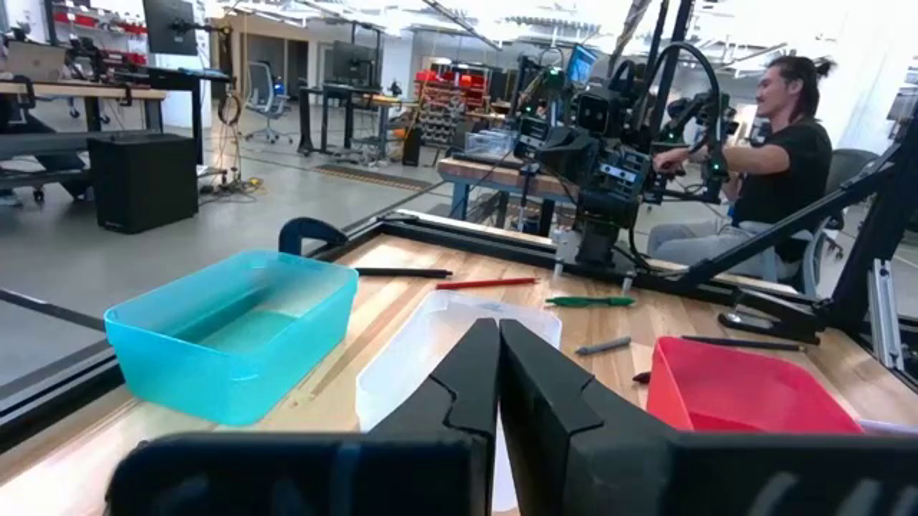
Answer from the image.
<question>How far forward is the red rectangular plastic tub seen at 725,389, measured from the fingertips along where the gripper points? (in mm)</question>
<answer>266</answer>
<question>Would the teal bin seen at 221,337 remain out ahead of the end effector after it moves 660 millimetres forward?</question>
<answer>No.</answer>
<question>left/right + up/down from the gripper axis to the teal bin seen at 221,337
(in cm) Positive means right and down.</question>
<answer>(-24, +17)</answer>
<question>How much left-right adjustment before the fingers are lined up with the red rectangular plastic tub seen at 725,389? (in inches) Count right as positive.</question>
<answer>+9</answer>
